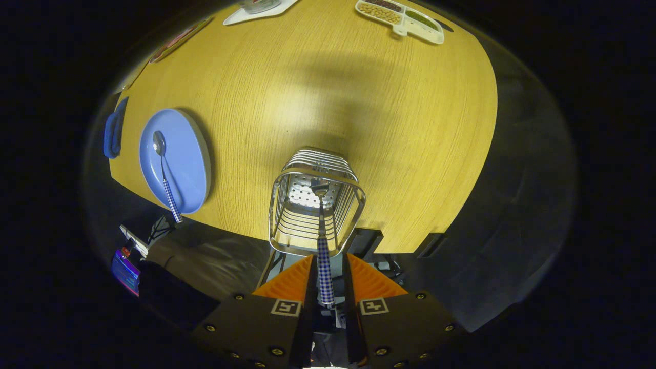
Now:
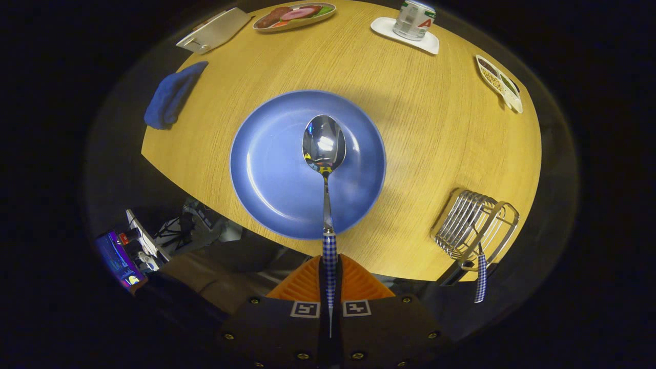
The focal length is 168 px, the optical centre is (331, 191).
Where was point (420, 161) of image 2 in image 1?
[241, 132]
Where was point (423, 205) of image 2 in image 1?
[260, 173]
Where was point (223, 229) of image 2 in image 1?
hidden
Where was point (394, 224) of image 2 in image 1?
[243, 193]
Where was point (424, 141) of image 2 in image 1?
[241, 112]
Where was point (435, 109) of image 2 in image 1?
[253, 75]
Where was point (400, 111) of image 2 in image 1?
[219, 95]
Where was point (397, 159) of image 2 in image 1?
[223, 138]
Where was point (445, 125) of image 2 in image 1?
[264, 86]
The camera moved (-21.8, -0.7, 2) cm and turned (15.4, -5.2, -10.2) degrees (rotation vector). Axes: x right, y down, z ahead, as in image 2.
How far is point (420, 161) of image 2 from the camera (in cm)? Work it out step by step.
Match in image 1: (241, 132)
Lens distortion: too large to triangulate
Depth ≈ 21.0 cm
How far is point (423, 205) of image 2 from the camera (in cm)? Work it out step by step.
Match in image 1: (260, 173)
Lens distortion: too large to triangulate
Depth ≈ 22.3 cm
